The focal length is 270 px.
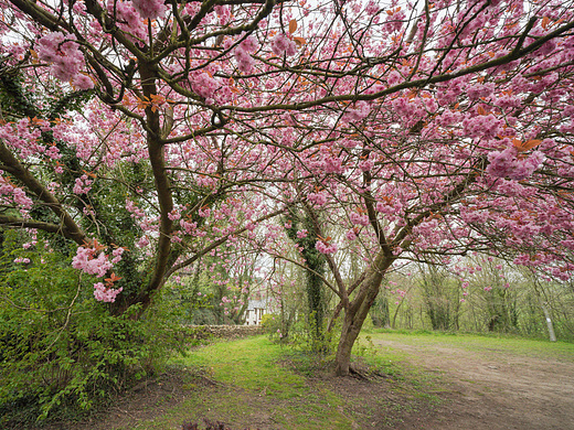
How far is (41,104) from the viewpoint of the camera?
4259 mm

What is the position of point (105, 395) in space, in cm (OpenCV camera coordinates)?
(-265, 261, 372)

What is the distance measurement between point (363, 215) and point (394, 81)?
2.05 m

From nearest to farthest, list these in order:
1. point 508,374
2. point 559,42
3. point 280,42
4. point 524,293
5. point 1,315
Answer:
1. point 280,42
2. point 559,42
3. point 1,315
4. point 508,374
5. point 524,293

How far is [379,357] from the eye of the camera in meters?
7.42

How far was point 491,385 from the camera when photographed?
5944 mm

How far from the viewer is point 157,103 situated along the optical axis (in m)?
1.94

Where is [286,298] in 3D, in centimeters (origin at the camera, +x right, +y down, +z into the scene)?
(-8, 262, 855)

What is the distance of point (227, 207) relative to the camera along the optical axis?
19.0 ft

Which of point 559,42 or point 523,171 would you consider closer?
point 523,171

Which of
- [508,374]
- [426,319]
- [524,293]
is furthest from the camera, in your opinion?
[426,319]

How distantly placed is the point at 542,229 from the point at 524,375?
5.38 metres

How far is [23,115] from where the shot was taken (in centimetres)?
377

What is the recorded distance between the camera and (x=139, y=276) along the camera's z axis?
4389 millimetres

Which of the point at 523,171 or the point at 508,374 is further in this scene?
the point at 508,374

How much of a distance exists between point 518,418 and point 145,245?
20.9 feet

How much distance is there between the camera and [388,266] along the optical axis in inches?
200

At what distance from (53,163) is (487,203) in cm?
689

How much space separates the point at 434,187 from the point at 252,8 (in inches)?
127

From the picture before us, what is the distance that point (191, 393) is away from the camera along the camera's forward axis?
431 cm

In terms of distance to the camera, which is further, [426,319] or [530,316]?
[426,319]

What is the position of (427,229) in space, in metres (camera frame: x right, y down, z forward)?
(2.25, 0.23, 4.55)

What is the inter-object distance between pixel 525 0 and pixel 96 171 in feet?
21.4
